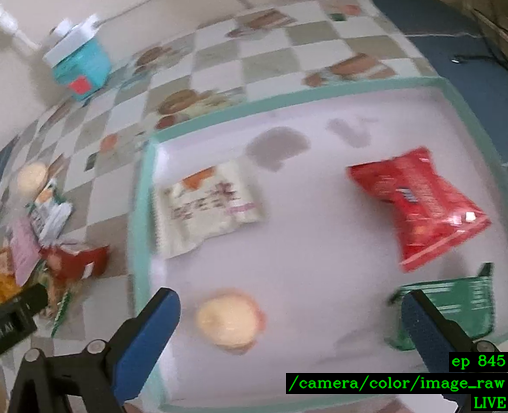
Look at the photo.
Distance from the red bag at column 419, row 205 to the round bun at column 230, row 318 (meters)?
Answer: About 0.127 m.
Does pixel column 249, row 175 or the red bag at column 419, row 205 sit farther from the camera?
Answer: Pixel column 249, row 175.
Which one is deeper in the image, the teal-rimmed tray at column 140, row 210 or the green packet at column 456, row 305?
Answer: The teal-rimmed tray.
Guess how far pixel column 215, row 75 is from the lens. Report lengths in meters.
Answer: About 0.291 m.
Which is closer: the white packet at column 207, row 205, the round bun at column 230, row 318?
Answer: The round bun.
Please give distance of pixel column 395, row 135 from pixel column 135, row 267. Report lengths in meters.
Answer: About 0.232 m.
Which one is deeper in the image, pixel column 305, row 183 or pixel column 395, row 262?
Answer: Pixel column 305, row 183.
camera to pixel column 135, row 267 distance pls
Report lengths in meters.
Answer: About 0.177 m.
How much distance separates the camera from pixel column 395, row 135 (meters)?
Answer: About 0.199 m.
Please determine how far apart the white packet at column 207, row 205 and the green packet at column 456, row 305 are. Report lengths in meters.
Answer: About 0.180 m.
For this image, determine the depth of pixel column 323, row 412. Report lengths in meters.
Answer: About 0.132 m.
